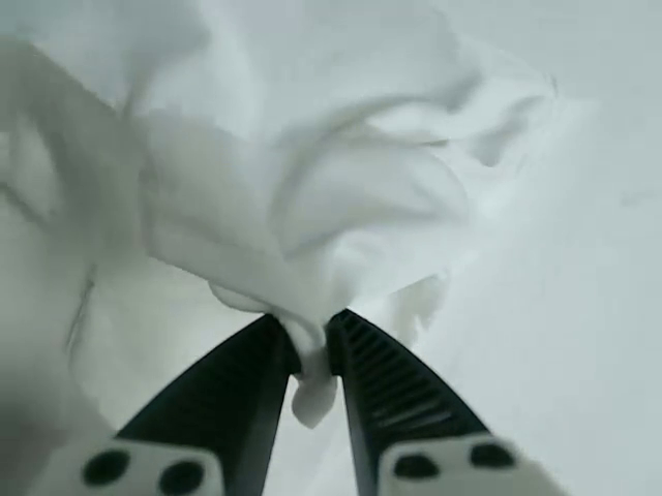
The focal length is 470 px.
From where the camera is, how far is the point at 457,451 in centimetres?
6.9

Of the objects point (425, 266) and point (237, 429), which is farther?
point (425, 266)

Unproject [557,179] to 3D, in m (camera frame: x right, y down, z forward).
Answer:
(0.115, -0.031, 0.235)

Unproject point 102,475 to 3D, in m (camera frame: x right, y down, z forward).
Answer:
(-0.030, 0.032, 0.064)

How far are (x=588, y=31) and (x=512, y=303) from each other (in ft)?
0.49

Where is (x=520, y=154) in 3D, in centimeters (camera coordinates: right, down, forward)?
(8.0, -3.5, 19.3)

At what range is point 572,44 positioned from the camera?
0.24 metres

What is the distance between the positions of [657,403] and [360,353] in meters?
0.23

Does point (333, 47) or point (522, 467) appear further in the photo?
point (333, 47)

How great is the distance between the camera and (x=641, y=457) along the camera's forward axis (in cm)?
23.7

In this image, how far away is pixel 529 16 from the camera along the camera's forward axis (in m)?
0.24

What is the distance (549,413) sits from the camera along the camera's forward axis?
0.742 feet

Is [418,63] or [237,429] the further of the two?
[418,63]

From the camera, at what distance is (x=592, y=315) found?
0.23 m

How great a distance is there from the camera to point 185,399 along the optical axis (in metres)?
0.08

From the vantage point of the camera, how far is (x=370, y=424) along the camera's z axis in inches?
3.04

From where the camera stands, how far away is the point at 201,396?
0.08m

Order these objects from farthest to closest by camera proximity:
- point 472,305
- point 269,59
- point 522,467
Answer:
1. point 472,305
2. point 269,59
3. point 522,467

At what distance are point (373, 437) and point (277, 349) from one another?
3.3cm

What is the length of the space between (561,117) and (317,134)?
0.14 m

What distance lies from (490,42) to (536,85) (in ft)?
0.11

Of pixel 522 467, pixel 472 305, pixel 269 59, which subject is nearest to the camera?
pixel 522 467

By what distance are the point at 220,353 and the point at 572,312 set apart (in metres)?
0.20
